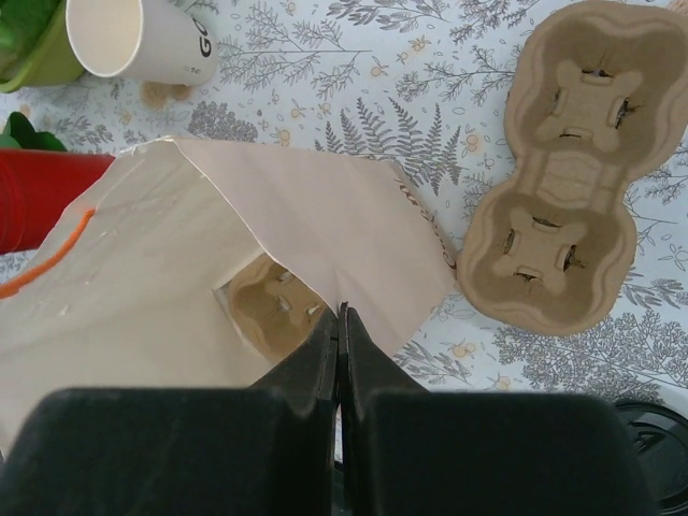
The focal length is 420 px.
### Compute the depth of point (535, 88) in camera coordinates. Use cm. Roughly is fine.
28

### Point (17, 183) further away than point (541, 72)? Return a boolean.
True

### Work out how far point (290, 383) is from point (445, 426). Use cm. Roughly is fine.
5

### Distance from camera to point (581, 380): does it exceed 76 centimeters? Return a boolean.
False

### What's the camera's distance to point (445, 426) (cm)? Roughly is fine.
3

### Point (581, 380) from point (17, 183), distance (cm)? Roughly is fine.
54

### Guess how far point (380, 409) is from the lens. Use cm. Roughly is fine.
4

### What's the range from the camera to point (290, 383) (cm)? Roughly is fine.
8

